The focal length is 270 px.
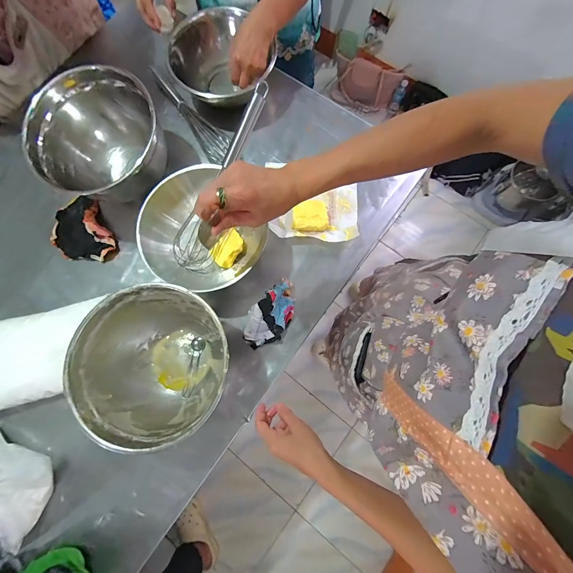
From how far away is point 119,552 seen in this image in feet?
1.563

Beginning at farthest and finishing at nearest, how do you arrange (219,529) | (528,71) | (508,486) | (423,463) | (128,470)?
(528,71)
(219,529)
(128,470)
(423,463)
(508,486)

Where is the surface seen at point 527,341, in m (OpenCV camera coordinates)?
(0.162, 0.037, 0.183)

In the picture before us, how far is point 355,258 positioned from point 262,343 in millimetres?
271

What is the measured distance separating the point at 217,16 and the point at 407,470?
85.6 centimetres

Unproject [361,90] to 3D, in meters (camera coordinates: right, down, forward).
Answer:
(0.418, -1.088, 1.509)

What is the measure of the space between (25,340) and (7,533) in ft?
1.044

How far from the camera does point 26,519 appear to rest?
1.544ft

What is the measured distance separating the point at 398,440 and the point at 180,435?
31.8cm

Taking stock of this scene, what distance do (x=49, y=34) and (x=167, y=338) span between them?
2.515 ft

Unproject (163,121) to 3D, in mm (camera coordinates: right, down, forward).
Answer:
(-294, -394, 648)

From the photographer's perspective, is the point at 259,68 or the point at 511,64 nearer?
the point at 259,68

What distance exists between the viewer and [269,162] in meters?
0.630

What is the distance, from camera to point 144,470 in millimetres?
529

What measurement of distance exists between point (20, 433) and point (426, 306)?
0.776 metres

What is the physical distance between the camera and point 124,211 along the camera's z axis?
622 millimetres

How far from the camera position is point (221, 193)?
28.0 cm

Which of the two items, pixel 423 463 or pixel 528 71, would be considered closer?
pixel 423 463

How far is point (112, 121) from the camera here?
0.557m

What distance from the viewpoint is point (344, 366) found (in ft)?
1.706

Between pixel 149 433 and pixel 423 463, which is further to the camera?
pixel 149 433

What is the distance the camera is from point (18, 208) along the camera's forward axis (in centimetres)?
63.7

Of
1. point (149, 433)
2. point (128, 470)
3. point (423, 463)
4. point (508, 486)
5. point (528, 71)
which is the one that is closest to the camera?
point (508, 486)
